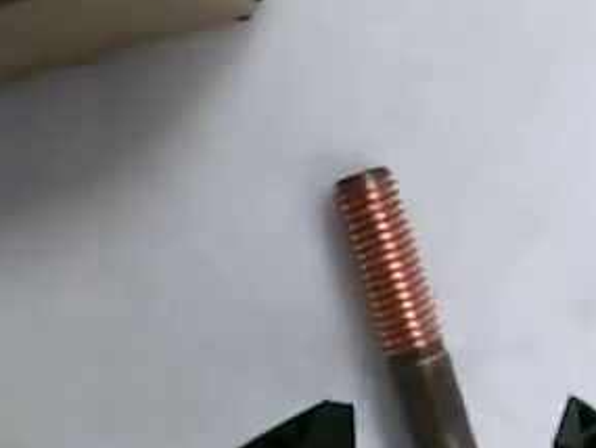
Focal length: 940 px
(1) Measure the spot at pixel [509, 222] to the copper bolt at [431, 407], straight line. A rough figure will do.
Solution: about 3 centimetres
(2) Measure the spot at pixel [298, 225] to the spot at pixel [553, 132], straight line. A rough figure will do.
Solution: about 4 centimetres
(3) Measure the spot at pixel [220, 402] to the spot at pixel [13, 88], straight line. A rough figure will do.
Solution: about 6 centimetres
